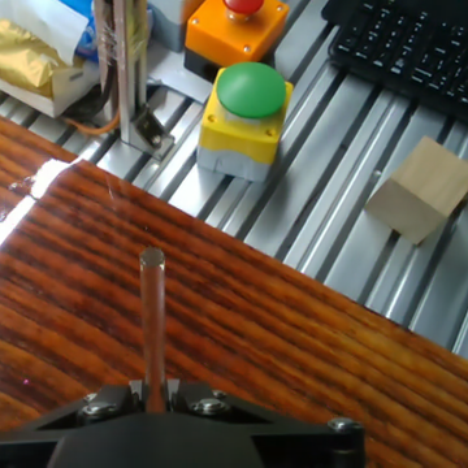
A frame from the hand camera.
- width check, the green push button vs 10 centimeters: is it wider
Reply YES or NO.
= NO.
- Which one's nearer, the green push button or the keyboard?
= green push button
